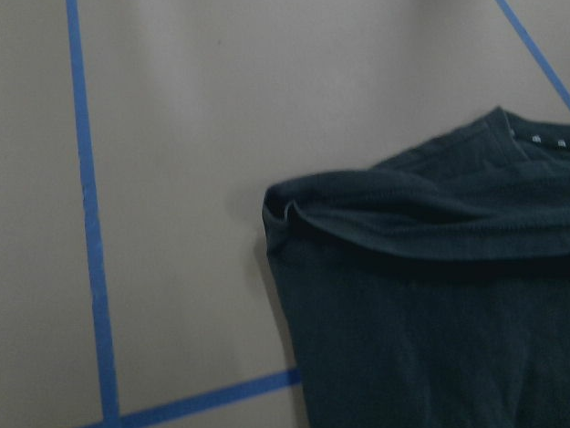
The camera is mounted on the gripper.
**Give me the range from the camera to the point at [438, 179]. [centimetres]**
about 32 cm

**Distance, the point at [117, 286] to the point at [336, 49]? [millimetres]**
about 270 mm

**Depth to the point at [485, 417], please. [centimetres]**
about 25 cm

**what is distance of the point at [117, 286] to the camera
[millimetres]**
about 283 mm

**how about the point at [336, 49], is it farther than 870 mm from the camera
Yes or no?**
no

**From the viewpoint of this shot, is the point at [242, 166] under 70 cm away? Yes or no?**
yes

